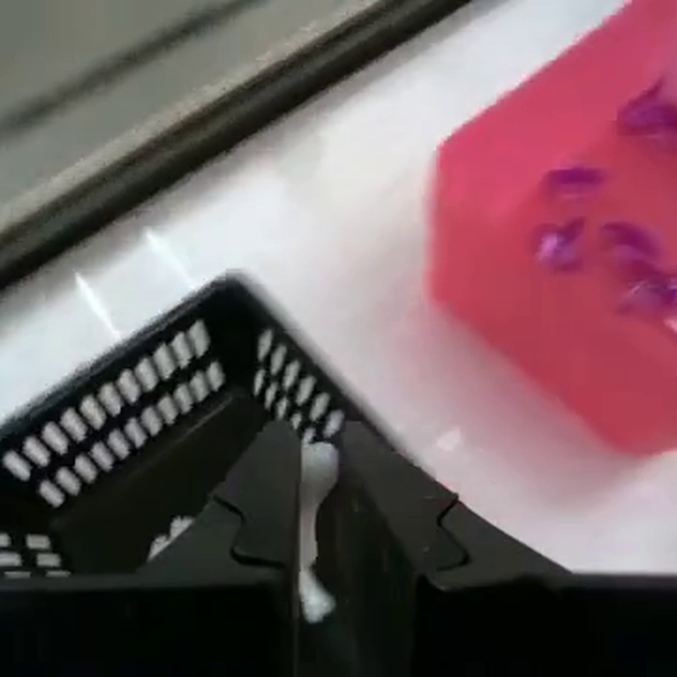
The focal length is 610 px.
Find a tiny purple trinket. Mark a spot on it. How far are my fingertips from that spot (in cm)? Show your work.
Where the fingertips would meet: at (317, 450), depth ≈ 11.0 cm
Tiny purple trinket: at (570, 181), depth ≈ 26.2 cm
Forward = object depth - fingertip depth = 26.2 - 11.0 = 15.2 cm
Right of the fingertips ≈ 12.4 cm
Down from the fingertips ≈ -9.0 cm
Distance = √(forward² + right² + down²) = √(15.2² + 12.4² + (-9.0)²) = 21.6 cm
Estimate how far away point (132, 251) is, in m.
0.268
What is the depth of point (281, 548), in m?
0.063
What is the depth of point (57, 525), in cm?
20.9
